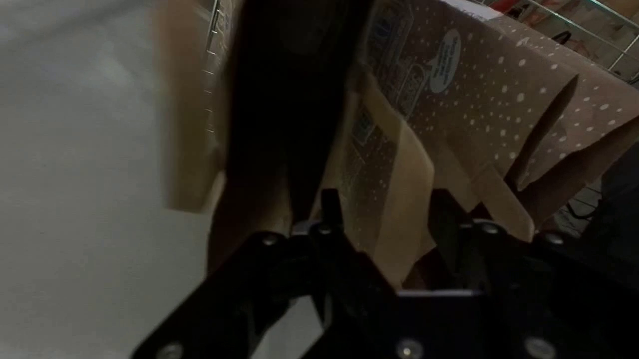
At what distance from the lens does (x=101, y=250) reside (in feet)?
1.634

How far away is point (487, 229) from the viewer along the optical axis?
129 mm

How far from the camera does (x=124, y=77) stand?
800 millimetres

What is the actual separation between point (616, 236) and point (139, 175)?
2.788 feet

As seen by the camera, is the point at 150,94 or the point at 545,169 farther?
the point at 150,94

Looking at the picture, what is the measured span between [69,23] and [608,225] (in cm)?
118.6

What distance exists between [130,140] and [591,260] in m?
0.716

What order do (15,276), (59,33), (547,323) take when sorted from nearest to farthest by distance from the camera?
(547,323), (15,276), (59,33)

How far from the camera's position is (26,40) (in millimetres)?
701

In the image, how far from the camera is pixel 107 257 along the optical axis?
497mm

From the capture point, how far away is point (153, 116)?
2.510ft

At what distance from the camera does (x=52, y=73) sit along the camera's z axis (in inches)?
26.76

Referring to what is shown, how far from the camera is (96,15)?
0.916m

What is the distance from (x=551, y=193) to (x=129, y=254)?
514 millimetres

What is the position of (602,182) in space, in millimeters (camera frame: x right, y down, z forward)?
(530, 4, 694)

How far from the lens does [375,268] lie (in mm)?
98

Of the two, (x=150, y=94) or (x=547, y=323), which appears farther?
(x=150, y=94)

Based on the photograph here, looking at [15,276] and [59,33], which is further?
[59,33]

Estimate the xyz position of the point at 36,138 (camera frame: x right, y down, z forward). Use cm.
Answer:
(-43.6, -6.5, 56.1)

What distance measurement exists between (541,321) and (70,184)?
2.042 ft

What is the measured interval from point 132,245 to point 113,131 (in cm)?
24.9

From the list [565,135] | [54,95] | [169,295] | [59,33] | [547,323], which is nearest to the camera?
[547,323]

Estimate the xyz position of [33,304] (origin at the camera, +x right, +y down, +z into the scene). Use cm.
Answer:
(-32.4, 13.9, 41.1)
